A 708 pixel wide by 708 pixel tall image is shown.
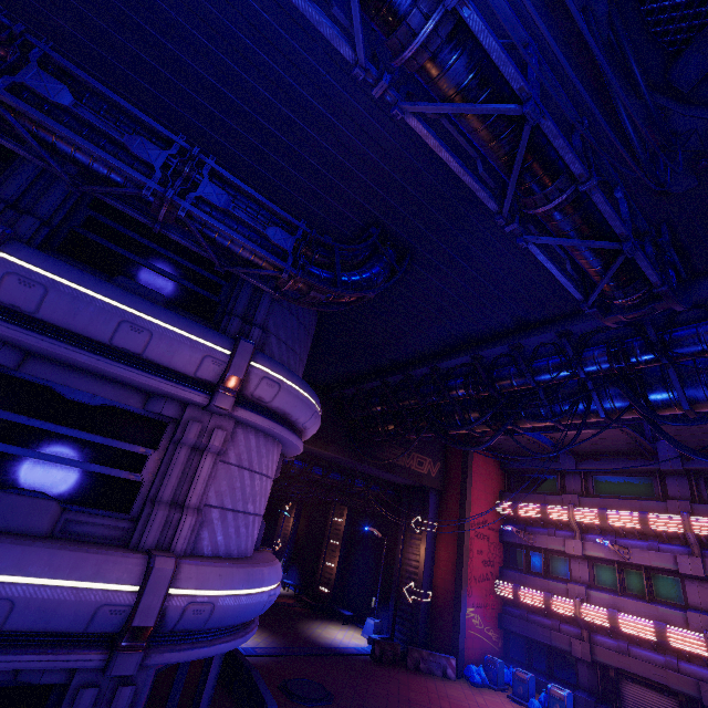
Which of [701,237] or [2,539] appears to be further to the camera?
[701,237]

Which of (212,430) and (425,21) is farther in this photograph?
(212,430)

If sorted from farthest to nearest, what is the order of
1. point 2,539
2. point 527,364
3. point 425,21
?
point 527,364, point 2,539, point 425,21

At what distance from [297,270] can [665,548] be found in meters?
22.6

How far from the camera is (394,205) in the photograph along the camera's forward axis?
27.0 feet

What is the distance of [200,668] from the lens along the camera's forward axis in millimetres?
9000

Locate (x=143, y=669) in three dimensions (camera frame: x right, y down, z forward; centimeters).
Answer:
(-391, 586, 657)

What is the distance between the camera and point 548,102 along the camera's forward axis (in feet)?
19.2

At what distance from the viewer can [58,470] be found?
6.89 metres

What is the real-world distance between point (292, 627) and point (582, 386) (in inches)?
830

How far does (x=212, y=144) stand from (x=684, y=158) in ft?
27.8

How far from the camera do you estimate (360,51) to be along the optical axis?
3.41 meters

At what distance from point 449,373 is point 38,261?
13133mm

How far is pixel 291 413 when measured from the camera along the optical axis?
9.56 metres

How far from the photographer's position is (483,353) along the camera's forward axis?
41.7ft

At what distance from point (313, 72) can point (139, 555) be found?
9.19 m

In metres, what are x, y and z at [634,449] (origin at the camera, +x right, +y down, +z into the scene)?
(15.31, 5.22, 19.33)

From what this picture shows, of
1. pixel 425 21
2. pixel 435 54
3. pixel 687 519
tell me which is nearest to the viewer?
pixel 425 21

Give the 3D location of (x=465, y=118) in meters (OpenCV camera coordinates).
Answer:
(1.24, -2.63, 3.96)

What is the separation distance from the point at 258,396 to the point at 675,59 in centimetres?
907

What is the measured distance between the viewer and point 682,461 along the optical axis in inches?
714

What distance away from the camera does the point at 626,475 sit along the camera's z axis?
20.1 m

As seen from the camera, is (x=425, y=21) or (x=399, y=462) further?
(x=399, y=462)
